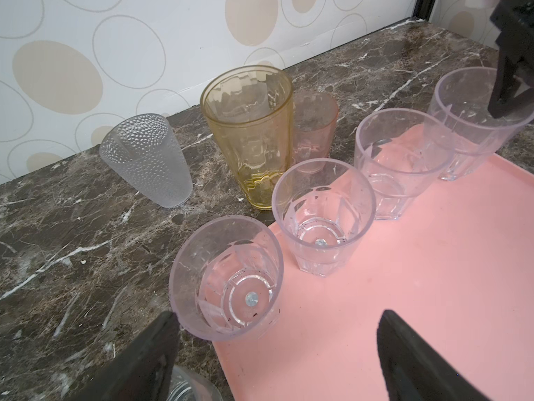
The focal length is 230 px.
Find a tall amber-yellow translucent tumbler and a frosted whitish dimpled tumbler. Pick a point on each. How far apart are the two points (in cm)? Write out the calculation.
Tall amber-yellow translucent tumbler: at (259, 124), depth ≈ 18.5 cm
Frosted whitish dimpled tumbler: at (166, 179), depth ≈ 28.0 cm
Gap in the image plane ≈ 12.3 cm
Depth gap = 28.0 - 18.5 = 9.5 cm
Distance = sqrt(gap in the image plane^2 + depth gap^2) = sqrt(12.3^2 + 9.5^2) = 15.5 cm
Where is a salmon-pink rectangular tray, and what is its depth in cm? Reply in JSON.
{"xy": [491, 266], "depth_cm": 23.1}
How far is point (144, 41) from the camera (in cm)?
38.9
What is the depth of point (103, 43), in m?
0.366
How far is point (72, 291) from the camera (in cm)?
27.3
